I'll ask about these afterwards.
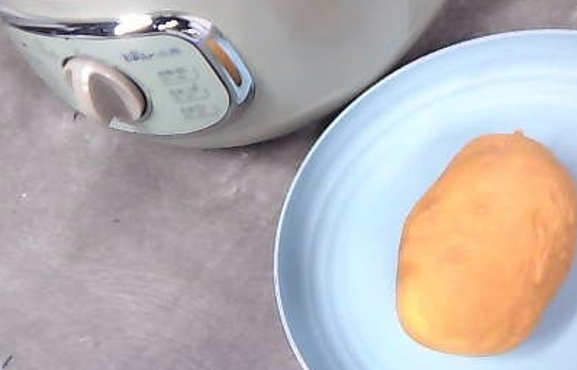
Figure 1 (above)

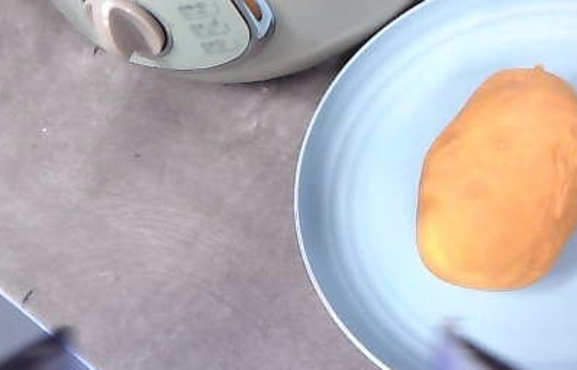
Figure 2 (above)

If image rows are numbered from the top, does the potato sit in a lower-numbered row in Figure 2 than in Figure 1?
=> yes
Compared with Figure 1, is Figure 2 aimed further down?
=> yes
